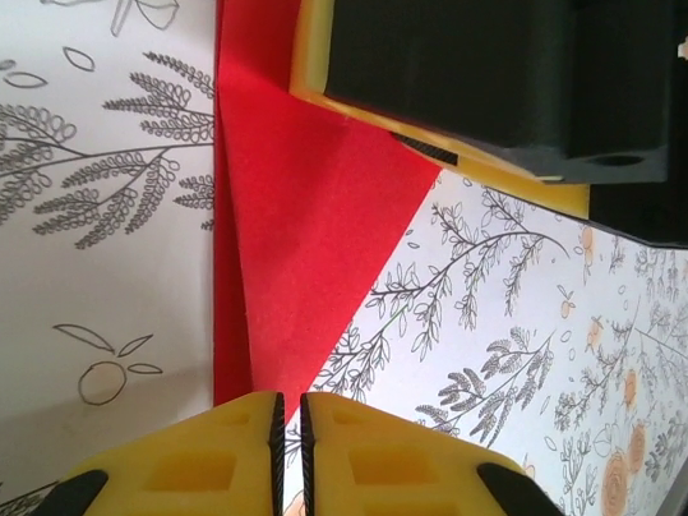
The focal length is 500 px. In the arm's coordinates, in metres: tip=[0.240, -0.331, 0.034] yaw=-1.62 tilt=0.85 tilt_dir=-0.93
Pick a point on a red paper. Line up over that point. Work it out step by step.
Red paper: pixel (326, 194)
Spot straight below the gripper: (234, 392)
Error right in the picture ≈ 0.027 m
Error up in the picture ≈ 0.044 m
Picture right, in the arm's axes = (cos(yaw), sin(yaw)) = (cos(-1.62), sin(-1.62)) = (-0.049, -0.999)
Picture up, in the arm's axes = (-sin(yaw), cos(yaw)) = (0.999, -0.049)
Move = error right · picture right + error up · picture up = 0.027 · (-0.049, -0.999) + 0.044 · (0.999, -0.049) = (0.043, -0.029) m
Target = tip + move = (0.240, -0.331) + (0.043, -0.029) = (0.283, -0.360) m
Length of the move = √(0.043² + (-0.029)²) = 0.052 m
Already lined up (within 0.02 m)? 0.052 ≥ 0.02, so no
